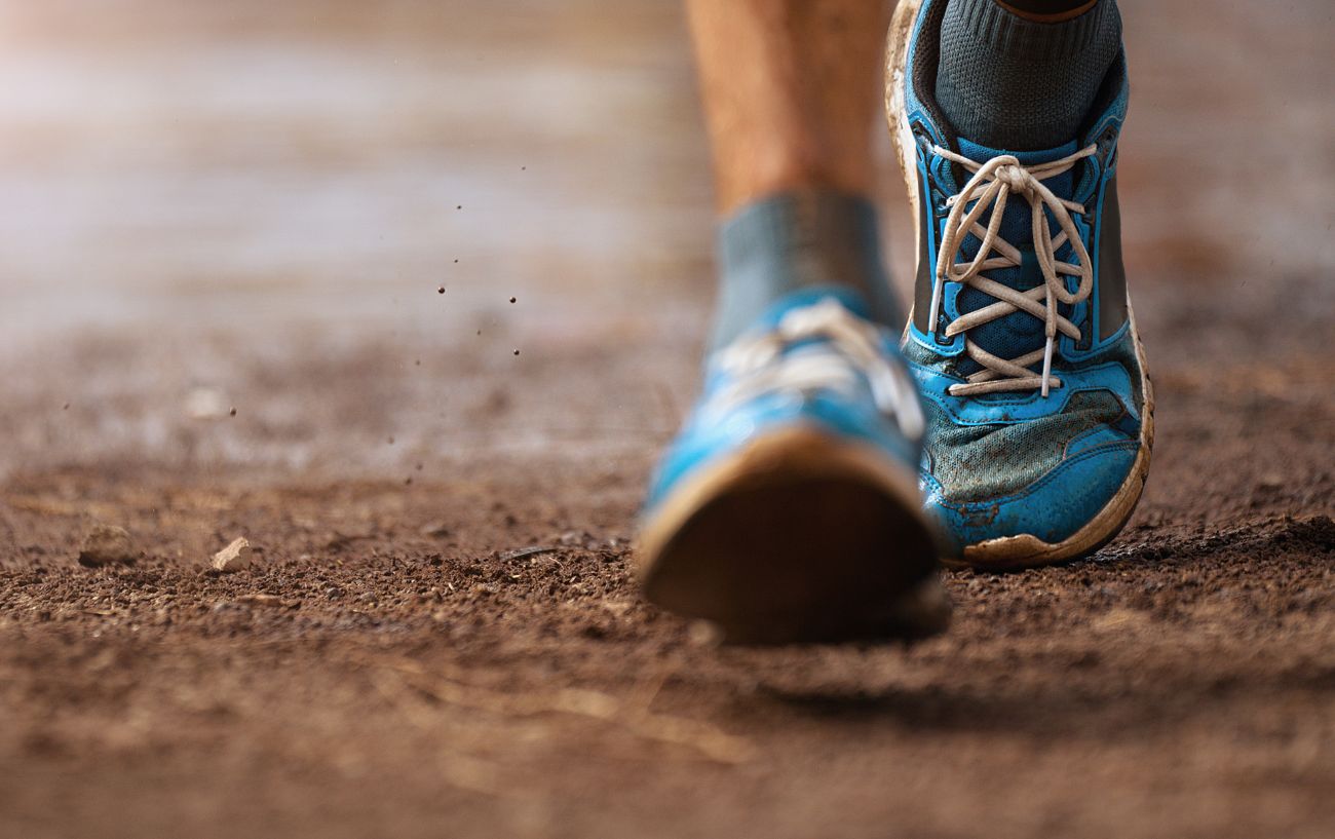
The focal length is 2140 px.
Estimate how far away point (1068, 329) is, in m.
1.01
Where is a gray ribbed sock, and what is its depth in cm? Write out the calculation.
Position in the image: (799, 257)
Edges: (720, 273), (879, 240)
Size in the image = sqrt((879 - 720)^2 + (273 - 240)^2) = 162 px
Real size: about 6.4 cm
Depth = focal length * real size / size in the image = 2140 * 6.4 / 162 = 84.5 cm
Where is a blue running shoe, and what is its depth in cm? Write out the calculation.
Position in the image: (799, 488)
Edges: (777, 643), (823, 288)
Size in the image = sqrt((823 - 777)^2 + (643 - 288)^2) = 358 px
Real size: about 13.0 cm
Depth = focal length * real size / size in the image = 2140 * 13.0 / 358 = 77.7 cm
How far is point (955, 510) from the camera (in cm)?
99.7
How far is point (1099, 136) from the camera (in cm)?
100.1
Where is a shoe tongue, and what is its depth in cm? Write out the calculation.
Position in the image: (1022, 276)
Edges: (1002, 394), (1027, 151)
Size in the image = sqrt((1027 - 1002)^2 + (394 - 151)^2) = 244 px
Real size: about 11.5 cm
Depth = focal length * real size / size in the image = 2140 * 11.5 / 244 = 100.9 cm
